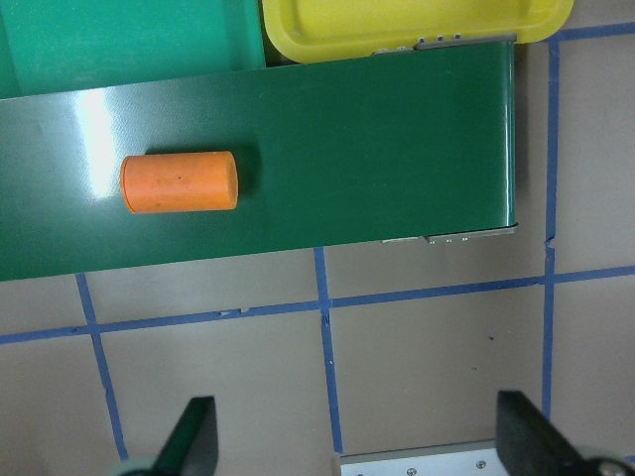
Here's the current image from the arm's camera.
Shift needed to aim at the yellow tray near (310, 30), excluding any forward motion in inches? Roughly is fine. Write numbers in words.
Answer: Left: one inch, up: nine inches.
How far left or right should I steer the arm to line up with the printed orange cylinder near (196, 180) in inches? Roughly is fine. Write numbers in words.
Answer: Left: four inches.
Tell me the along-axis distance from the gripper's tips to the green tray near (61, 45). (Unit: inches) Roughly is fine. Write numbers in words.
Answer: Eleven inches.
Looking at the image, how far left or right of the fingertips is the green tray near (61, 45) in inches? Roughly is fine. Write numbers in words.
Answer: Left: ten inches.
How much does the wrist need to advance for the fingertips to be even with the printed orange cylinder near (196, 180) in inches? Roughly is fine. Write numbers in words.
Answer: Eight inches.
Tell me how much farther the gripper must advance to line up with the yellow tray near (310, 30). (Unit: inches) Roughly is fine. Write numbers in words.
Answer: Eleven inches.
